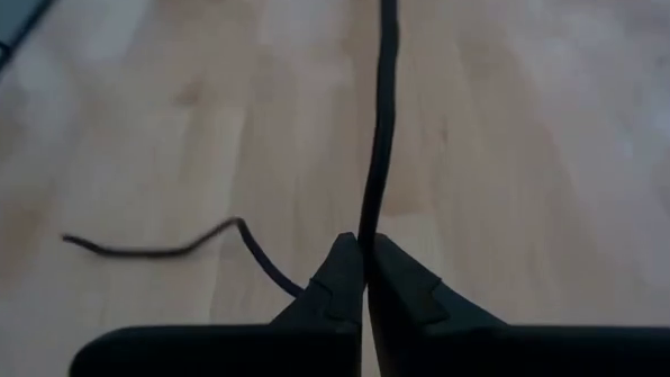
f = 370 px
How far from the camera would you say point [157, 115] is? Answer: 28.5 cm.
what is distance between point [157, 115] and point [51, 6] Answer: 25.2 cm.
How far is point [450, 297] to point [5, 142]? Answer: 35.9 cm.
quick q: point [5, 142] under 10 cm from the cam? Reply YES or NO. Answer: NO.
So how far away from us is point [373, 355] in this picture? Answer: 17.9 cm.
